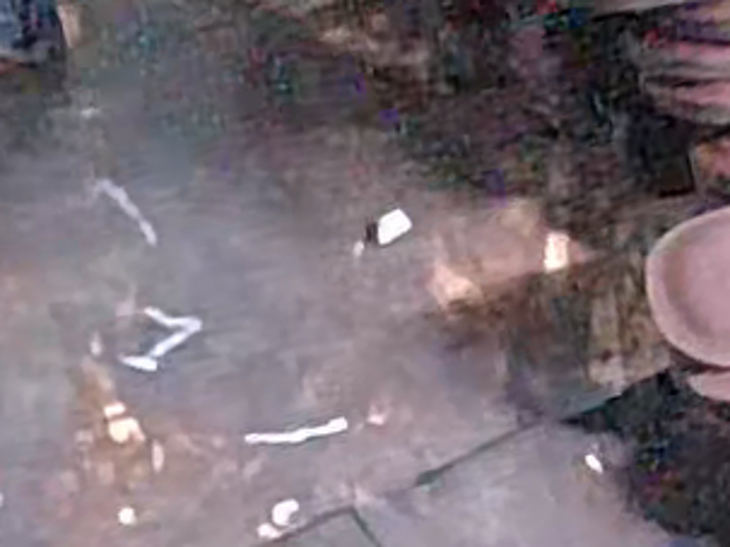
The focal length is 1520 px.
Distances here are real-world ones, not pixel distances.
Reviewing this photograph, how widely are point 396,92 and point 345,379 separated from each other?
0.567 ft

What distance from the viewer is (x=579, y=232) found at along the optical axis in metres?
0.72

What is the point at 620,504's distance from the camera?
0.63 metres

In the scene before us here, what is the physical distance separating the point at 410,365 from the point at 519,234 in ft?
0.29

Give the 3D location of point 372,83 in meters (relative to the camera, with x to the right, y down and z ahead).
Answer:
(0.004, -0.100, 0.792)

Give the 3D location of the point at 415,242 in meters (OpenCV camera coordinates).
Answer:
(0.025, -0.015, 0.729)

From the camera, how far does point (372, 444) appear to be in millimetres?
666

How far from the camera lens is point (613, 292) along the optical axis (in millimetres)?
697

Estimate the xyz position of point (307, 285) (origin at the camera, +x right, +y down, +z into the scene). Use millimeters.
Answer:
(-27, 5, 719)

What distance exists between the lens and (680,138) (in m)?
0.68

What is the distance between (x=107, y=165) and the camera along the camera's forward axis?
2.529 ft

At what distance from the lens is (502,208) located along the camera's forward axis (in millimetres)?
735

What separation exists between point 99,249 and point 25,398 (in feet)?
0.28

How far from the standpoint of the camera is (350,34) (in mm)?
811

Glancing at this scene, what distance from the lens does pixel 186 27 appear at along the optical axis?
822mm
